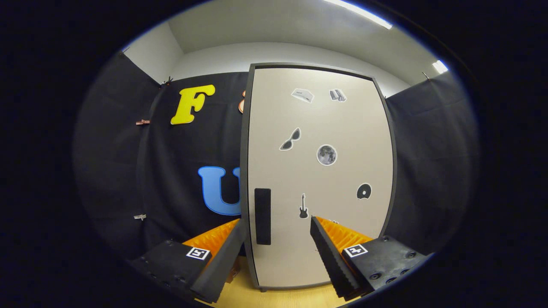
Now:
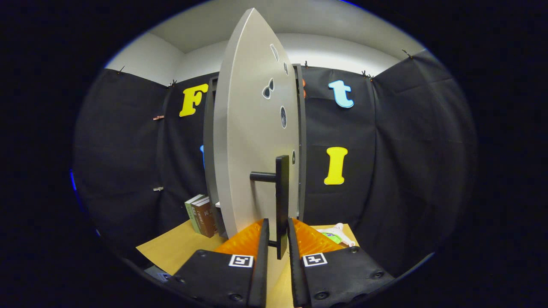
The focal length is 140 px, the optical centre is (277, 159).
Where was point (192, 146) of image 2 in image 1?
[186, 165]
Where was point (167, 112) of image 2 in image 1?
[154, 116]
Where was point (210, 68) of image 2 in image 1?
[213, 69]
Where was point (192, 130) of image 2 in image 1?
[187, 145]
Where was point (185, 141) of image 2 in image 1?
[176, 156]
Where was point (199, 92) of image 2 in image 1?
[202, 94]
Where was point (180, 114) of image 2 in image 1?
[171, 121]
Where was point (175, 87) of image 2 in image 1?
[170, 86]
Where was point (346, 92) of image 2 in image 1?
hidden
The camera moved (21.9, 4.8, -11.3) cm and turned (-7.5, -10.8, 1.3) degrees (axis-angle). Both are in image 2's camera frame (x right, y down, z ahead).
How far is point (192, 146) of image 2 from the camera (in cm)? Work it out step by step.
Match in image 1: (186, 165)
Lens distortion: too large to triangulate
Depth by eye ≈ 85.1 cm
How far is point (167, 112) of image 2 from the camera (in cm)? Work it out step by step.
Match in image 1: (154, 116)
Lens distortion: too large to triangulate
Depth by eye ≈ 82.4 cm
